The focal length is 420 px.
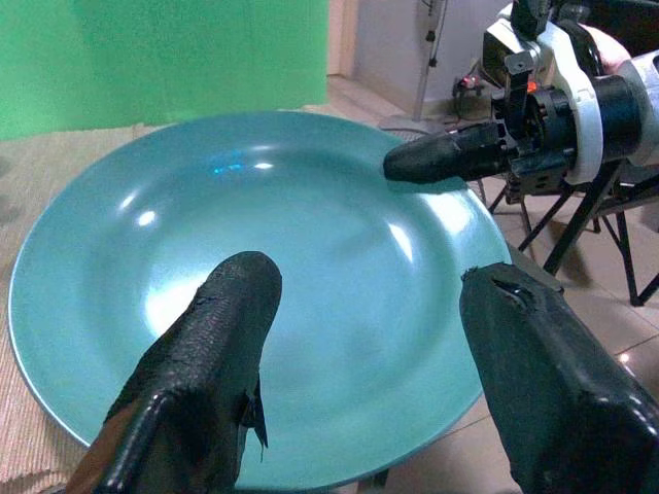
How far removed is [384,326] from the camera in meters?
0.20

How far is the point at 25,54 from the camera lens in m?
0.35

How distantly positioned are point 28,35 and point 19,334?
12.19 inches

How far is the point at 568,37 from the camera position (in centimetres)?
24.7

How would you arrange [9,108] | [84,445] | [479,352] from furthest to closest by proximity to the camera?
1. [9,108]
2. [84,445]
3. [479,352]

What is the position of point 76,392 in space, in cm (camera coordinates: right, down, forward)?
(-9.0, 5.0, 14.5)

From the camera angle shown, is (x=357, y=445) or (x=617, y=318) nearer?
(x=357, y=445)

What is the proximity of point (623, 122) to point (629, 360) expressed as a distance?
1.01 m

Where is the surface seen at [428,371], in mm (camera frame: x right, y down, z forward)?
(38, 49, 170)

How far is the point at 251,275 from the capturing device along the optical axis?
8.8 cm

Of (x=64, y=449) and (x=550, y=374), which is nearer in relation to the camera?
(x=550, y=374)

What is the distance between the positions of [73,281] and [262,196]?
0.371 ft

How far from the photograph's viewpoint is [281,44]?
422 mm

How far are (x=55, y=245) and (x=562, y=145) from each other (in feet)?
0.86

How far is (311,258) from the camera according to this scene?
0.23 meters

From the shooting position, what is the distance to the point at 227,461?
6.9 cm

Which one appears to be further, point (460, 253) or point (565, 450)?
point (460, 253)

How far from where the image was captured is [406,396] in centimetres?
16.3

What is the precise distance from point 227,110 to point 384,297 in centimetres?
31.4

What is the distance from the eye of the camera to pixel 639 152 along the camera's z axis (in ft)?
0.75

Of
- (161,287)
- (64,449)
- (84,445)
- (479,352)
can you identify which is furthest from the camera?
(161,287)

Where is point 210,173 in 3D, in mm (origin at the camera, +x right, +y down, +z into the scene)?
(-77, -47, 260)

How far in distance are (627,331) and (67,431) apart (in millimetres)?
1240
